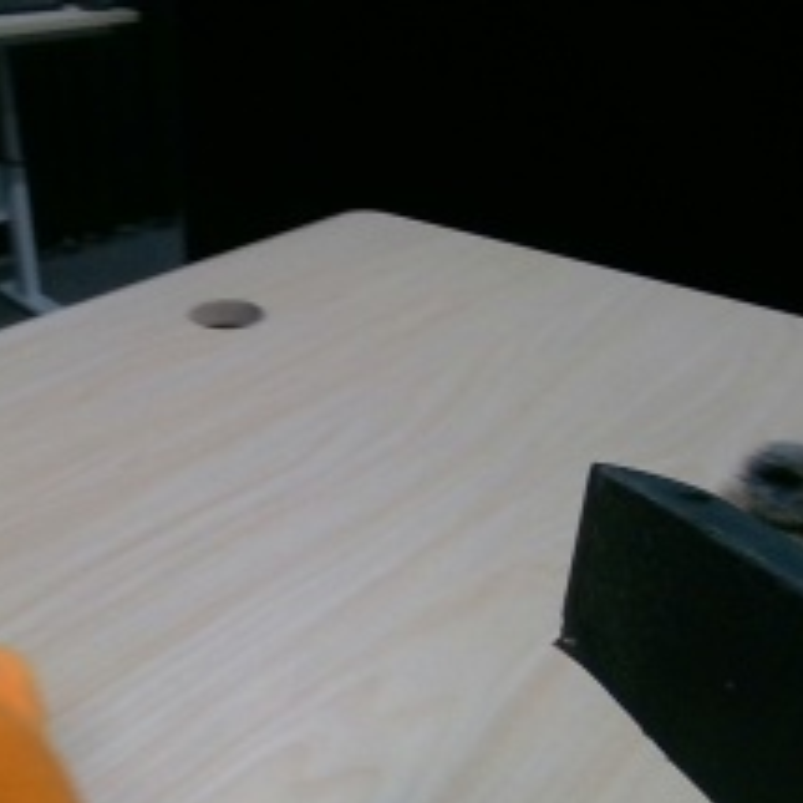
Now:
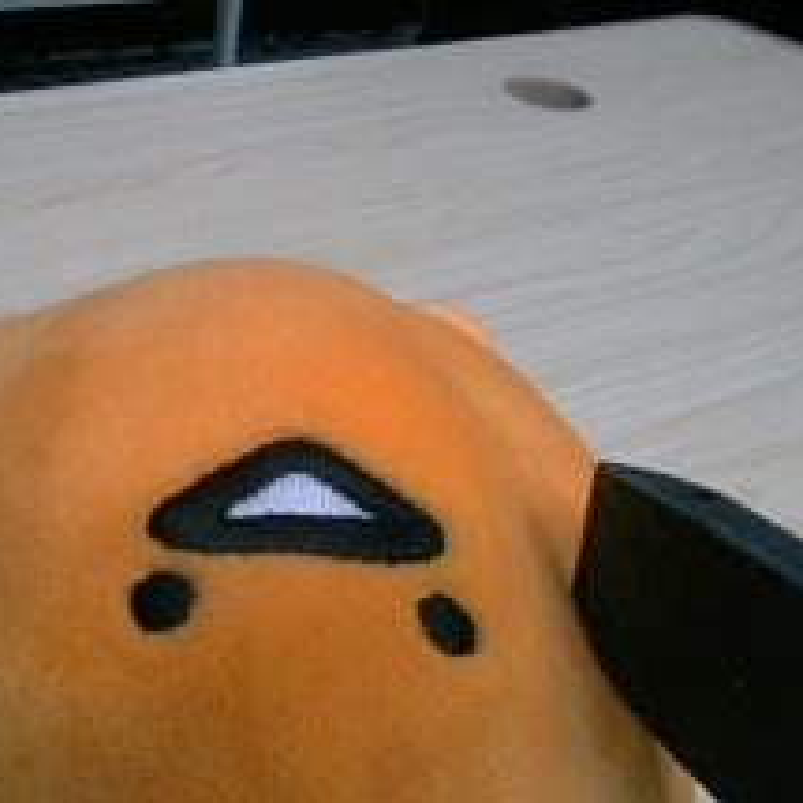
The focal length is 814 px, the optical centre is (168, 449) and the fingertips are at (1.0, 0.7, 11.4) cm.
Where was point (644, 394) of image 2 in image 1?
[289, 605]
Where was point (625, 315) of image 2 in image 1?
[277, 528]
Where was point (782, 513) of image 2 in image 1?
[393, 701]
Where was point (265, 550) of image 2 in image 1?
out of view
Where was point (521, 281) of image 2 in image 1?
[190, 516]
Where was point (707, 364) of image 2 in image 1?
[344, 560]
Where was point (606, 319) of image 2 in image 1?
[261, 536]
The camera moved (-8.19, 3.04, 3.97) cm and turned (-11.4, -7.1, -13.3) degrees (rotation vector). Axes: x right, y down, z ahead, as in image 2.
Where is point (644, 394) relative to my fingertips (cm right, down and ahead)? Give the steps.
In image 1: (289, 605)
Lens distortion: small
Corrected for the turn = (289, 605) rotated by (11.4, 7.1, 13.3) degrees = (369, 479)
Shift in x = 369 - 644 = -275 px
Pixels from centre = 369 - 168 = 201 px
Depth = (focal length × move right - pixels from centre × move ahead) / shift = (814 × (-8.19) - 201 × 3.97) / (-275) = (-6666.66 - 797.97) / (-275) = -7464.63 / (-275) = 27.1 cm
Right of the camera = (x - centre x) × depth / focal length = (644 - 168) × 27.1 / 814 = 15.8 cm
Down from the camera = (y - centre y) × depth / focal length = (394 - 449) × 27.1 / 814 = -1.8 cm
From the fingertips = (right, down, depth) - fingertips = (15.8, -1.8, 27.1) - (1.0, 0.7, 11.4) = (14.8, -2.5, 15.7) cm
Between the fingers? no
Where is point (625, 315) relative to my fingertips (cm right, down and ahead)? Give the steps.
In image 1: (277, 528)
Lens distortion: small
Corrected for the turn = (277, 528) rotated by (11.4, 7.1, 13.3) degrees = (378, 402)
Shift in x = 378 - 625 = -247 px
Pixels from centre = 378 - 168 = 210 px
Depth = (focal length × move right - pixels from centre × move ahead) / shift = (814 × (-8.19) - 210 × 3.97) / (-247) = (-6666.66 - 833.7) / (-247) = -7500.36 / (-247) = 30.4 cm
Right of the camera = (x - centre x) × depth / focal length = (625 - 168) × 30.4 / 814 = 17.1 cm
Down from the camera = (y - centre y) × depth / focal length = (315 - 449) × 30.4 / 814 = -5.0 cm
From the fingertips = (right, down, depth) - fingertips = (17.1, -5.0, 30.4) - (1.0, 0.7, 11.4) = (16.1, -5.7, 19.0) cm
Between the fingers? no
